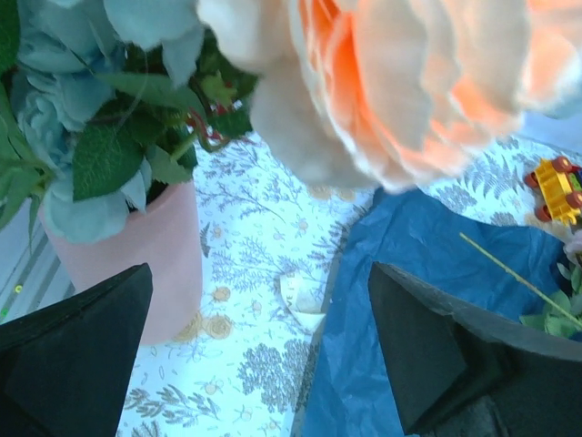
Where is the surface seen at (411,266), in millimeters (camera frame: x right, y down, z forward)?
(160, 64, 535)

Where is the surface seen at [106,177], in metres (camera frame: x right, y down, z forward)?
(-0.071, -0.016, 0.146)

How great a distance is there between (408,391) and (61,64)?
0.503 ft

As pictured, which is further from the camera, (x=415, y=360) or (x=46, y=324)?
(x=415, y=360)

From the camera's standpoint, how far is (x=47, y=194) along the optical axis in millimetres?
153

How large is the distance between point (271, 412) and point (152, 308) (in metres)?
0.198

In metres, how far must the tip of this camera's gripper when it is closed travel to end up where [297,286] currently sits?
0.338

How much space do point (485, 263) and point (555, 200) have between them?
17.4 cm

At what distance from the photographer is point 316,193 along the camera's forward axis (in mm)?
563

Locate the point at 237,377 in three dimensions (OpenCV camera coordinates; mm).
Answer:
(-59, 176, 427)

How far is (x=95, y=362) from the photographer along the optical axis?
0.321ft

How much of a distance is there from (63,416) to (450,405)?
85mm

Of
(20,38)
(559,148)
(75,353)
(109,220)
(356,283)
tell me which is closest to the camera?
(75,353)

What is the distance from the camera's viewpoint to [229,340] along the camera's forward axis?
44.3cm

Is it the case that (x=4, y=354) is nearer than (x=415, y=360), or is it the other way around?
(x=4, y=354)

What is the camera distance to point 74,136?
154 mm

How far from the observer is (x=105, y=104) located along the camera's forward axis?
0.139 metres

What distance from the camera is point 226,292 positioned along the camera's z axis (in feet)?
1.532

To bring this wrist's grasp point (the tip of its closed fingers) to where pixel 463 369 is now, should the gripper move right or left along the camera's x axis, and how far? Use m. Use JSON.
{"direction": "right", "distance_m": 0.048}

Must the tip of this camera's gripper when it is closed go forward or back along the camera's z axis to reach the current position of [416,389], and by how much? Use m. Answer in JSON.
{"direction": "back", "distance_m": 0.043}

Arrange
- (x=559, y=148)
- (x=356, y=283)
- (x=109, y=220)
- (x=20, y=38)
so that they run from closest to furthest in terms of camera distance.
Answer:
1. (x=20, y=38)
2. (x=109, y=220)
3. (x=356, y=283)
4. (x=559, y=148)

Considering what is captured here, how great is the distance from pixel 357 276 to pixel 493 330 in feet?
1.366

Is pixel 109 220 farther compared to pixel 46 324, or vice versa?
pixel 109 220

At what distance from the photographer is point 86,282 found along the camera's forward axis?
0.820 ft

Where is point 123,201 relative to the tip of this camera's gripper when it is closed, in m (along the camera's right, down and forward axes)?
(-0.066, -0.028, 0.029)

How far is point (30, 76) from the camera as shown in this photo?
0.136m

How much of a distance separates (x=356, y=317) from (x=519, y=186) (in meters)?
0.400
